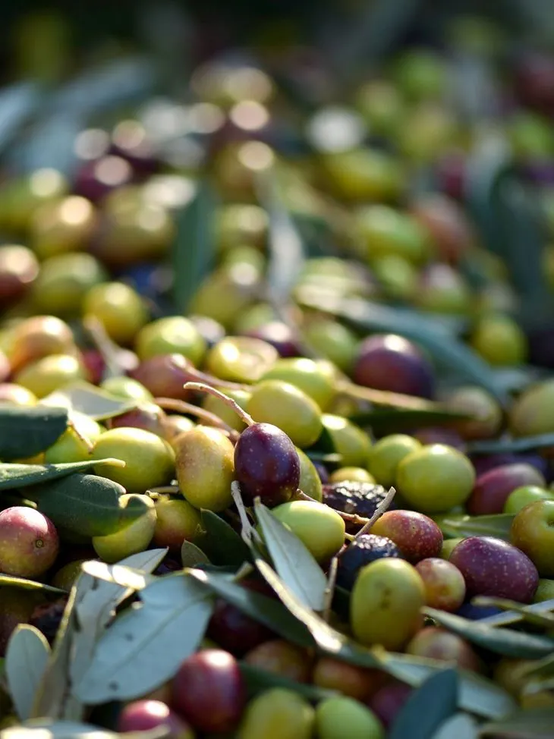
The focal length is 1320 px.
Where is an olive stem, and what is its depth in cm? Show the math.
Position in the image: (197, 413)
Opposite edges: (155, 397), (238, 433)
Span in pixels = √((238 - 155)² + (433 - 397)²) = 90 px
Real span ≈ 2.2 cm
Depth = focal length · real span / span in pixels = 1320 · 2.2 / 90 = 32.3 cm
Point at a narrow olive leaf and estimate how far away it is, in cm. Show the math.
Position in the image: (417, 334)
Opposite edges: (303, 294), (508, 396)
Span in pixels = √((508 - 303)² + (396 - 294)²) = 229 px
Real span ≈ 6.8 cm
Depth = focal length · real span / span in pixels = 1320 · 6.8 / 229 = 39.2 cm
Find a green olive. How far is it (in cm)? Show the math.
Position in the image: (205, 467)
Opposite edges: (198, 426), (212, 510)
Span in pixels = √((212 - 198)² + (510 - 426)²) = 85 px
Real span ≈ 1.9 cm
Depth = focal length · real span / span in pixels = 1320 · 1.9 / 85 = 29.5 cm
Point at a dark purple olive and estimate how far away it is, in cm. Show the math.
Position in the image: (266, 464)
Opposite edges: (256, 423), (275, 504)
Span in pixels = √((275 - 256)² + (504 - 423)²) = 83 px
Real span ≈ 1.8 cm
Depth = focal length · real span / span in pixels = 1320 · 1.8 / 83 = 28.6 cm
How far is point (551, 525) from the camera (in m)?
0.298
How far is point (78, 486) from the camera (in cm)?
29.4
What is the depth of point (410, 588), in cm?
26.8
